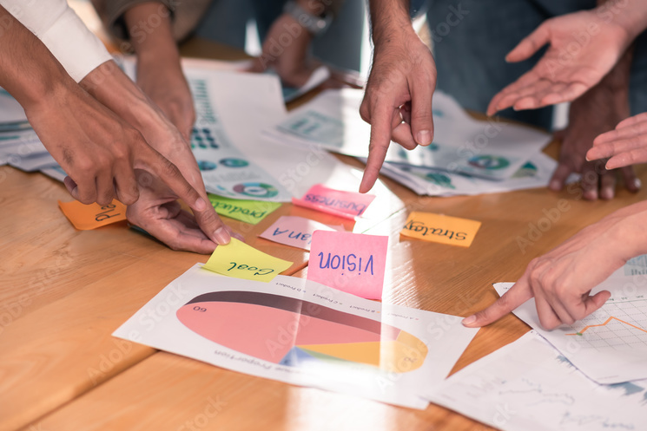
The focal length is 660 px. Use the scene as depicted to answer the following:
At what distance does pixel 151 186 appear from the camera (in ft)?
2.90

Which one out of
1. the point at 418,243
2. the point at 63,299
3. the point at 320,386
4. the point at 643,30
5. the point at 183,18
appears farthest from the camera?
the point at 183,18

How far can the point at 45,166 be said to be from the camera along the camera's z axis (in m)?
1.04

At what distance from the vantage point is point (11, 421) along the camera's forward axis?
0.59 m

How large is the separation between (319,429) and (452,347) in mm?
182

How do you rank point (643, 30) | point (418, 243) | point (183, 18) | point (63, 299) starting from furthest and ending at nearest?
point (183, 18) → point (643, 30) → point (418, 243) → point (63, 299)

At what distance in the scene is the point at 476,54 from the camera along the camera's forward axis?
1.50m

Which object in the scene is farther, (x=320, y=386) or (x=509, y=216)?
(x=509, y=216)

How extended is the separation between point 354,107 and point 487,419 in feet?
2.73

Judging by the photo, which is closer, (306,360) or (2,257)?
(306,360)

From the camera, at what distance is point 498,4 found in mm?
1418

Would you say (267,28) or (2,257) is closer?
(2,257)

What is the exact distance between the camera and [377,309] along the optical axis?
75cm

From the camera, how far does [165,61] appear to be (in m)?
1.23

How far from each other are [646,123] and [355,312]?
49 cm

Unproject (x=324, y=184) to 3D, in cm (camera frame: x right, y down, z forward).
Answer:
(0, -5, 104)

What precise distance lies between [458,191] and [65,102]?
591 mm

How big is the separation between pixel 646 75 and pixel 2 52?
3.67 ft

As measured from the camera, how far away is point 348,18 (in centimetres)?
178

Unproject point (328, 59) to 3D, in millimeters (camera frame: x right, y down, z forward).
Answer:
(15, -441, 1834)

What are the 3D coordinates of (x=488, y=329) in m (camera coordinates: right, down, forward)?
(0.18, 0.13, 0.72)

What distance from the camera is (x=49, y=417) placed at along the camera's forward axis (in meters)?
0.60

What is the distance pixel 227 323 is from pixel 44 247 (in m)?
0.30
